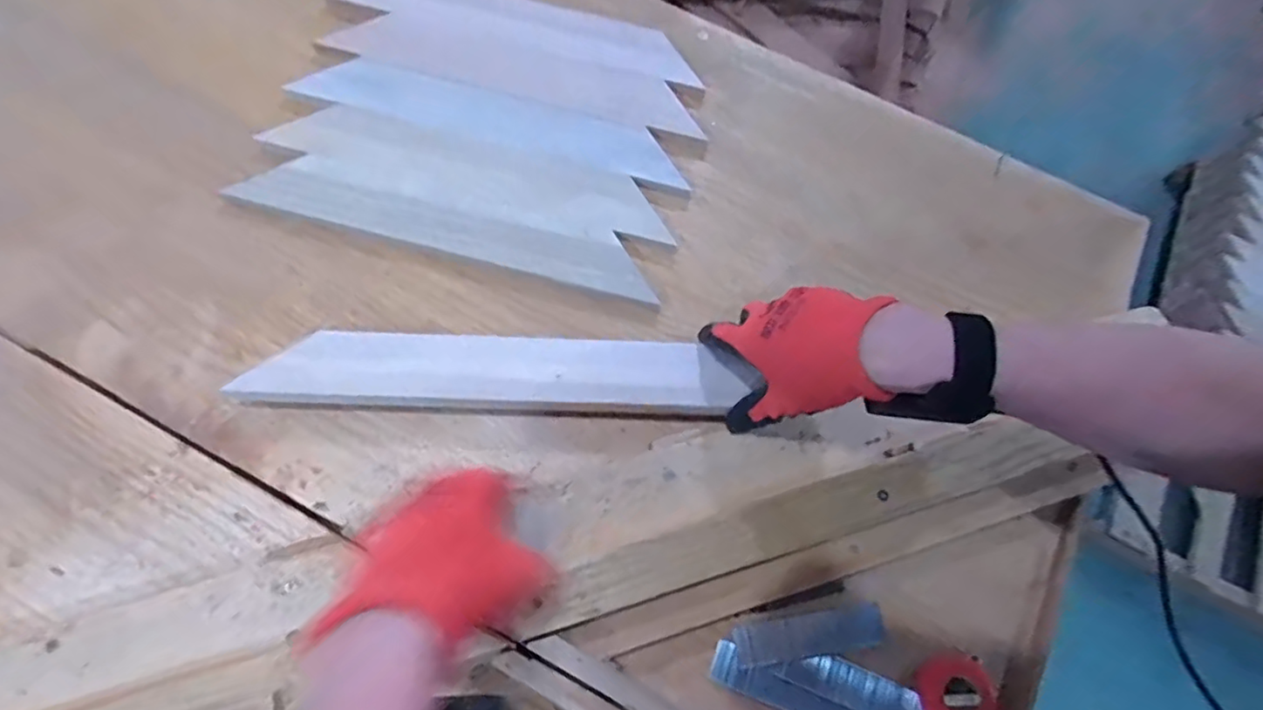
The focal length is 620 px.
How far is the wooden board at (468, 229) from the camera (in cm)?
53.6
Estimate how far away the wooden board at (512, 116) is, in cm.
56.9
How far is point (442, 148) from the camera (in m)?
0.55
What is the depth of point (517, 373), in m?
0.48
